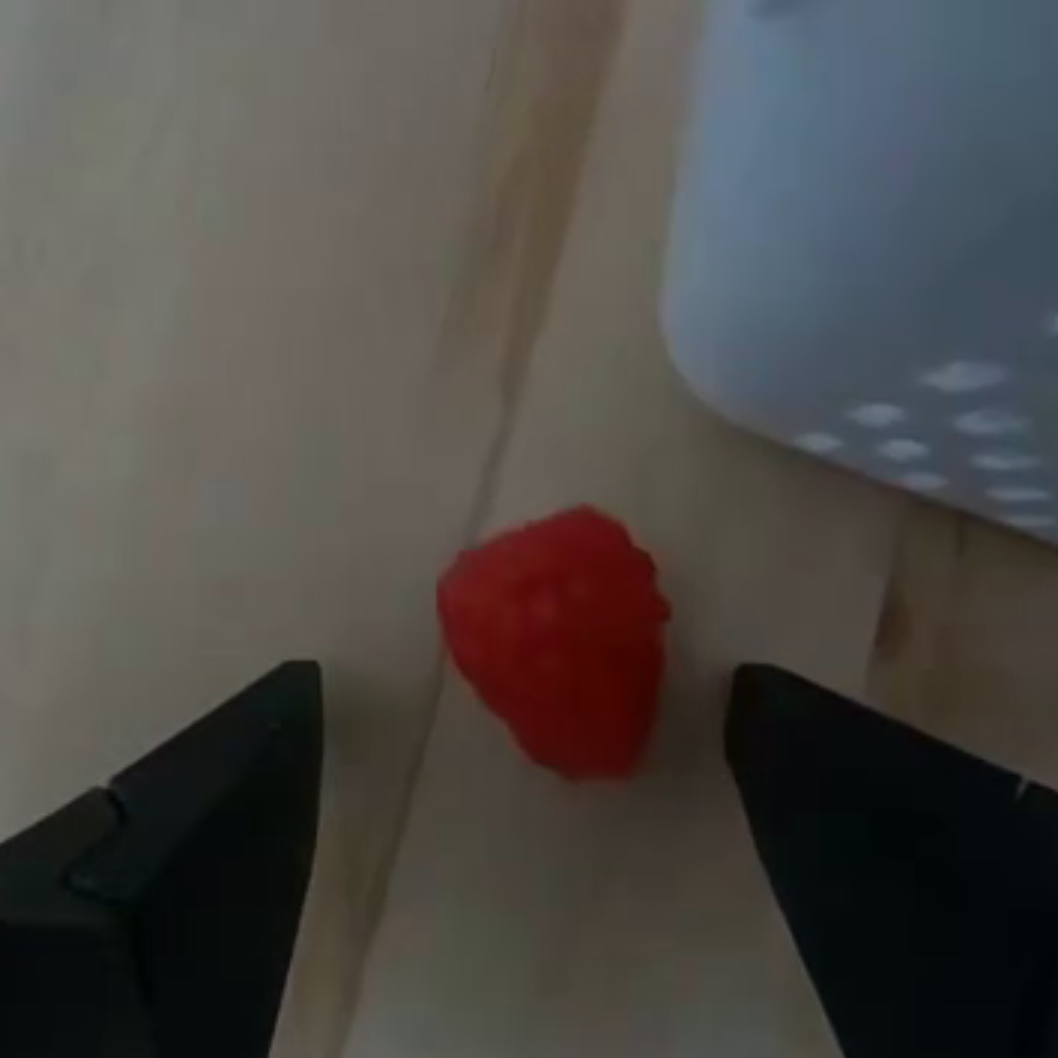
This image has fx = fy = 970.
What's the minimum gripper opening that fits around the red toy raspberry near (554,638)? Around 24 mm
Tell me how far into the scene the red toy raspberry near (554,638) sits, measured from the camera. Around 104 mm
